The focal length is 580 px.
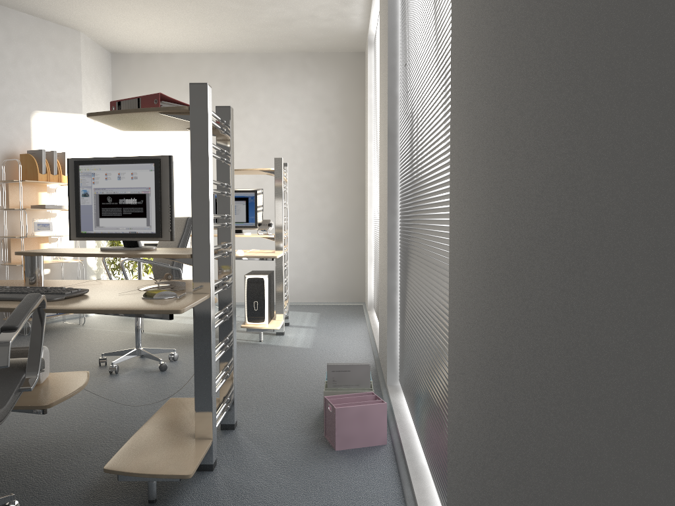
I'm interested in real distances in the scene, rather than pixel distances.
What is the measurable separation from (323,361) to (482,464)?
322 centimetres

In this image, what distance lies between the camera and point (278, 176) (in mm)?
5095

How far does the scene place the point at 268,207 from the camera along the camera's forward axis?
6.98 m

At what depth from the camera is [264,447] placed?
104 inches

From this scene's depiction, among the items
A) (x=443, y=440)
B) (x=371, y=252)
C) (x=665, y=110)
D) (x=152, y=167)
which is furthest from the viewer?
(x=371, y=252)

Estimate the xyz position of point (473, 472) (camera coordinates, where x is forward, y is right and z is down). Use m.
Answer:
(1.13, 0.26, 0.42)

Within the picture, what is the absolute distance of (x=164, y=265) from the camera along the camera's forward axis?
12.9ft

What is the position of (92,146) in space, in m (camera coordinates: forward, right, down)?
(6.39, -2.68, -1.16)

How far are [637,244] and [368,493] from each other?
75.9 inches

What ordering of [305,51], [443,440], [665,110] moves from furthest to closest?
[305,51] > [443,440] > [665,110]

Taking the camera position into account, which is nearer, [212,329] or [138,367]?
[212,329]

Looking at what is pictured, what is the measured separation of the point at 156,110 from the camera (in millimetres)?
2320

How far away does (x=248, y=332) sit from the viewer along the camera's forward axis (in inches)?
210

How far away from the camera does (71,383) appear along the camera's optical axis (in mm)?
2669

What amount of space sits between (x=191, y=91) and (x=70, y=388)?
1410mm

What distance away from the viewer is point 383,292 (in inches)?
145

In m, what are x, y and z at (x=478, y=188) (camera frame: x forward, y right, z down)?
(1.09, 0.26, -0.12)

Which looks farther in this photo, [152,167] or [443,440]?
[152,167]

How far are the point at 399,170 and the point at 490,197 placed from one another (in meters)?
2.40

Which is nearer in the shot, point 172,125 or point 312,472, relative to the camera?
point 312,472

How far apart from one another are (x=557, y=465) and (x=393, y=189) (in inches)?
109

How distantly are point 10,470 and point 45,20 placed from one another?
486cm

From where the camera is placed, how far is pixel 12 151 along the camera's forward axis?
548 centimetres
